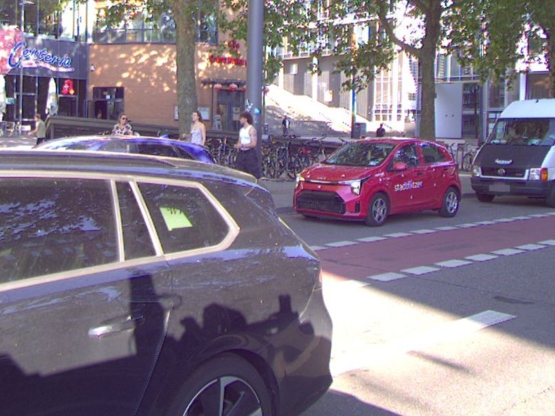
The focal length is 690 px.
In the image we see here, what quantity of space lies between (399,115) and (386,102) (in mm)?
2363

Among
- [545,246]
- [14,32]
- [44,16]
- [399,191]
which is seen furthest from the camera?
[44,16]

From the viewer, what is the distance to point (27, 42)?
41.4m

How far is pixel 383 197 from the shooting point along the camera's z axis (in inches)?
473

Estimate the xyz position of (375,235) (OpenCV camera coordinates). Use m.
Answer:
(1.41, 0.38, 10.51)

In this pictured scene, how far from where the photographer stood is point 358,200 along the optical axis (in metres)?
11.7

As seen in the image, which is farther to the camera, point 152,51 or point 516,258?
point 152,51

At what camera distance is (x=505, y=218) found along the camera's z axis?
13.3 metres

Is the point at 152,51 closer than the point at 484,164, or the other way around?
the point at 484,164

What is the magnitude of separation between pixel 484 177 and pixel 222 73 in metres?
30.3

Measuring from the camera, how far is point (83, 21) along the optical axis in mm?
44653

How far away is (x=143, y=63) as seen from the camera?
43.7m

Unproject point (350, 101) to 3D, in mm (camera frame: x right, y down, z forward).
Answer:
(7955, -11409, 77388)

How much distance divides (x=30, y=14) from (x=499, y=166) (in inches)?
1595

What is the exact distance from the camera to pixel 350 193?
11.7m

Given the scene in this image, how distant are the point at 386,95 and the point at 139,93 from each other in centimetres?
3983

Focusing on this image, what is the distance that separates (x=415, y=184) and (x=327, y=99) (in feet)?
223

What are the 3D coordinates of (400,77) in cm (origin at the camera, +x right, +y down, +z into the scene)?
(1269, -1321, 7300)

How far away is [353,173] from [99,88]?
39.8 metres

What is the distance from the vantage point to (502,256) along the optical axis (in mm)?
9095

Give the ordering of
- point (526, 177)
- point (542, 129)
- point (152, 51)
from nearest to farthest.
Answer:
point (526, 177) < point (542, 129) < point (152, 51)

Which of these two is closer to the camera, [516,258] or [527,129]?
[516,258]

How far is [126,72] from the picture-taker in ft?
144
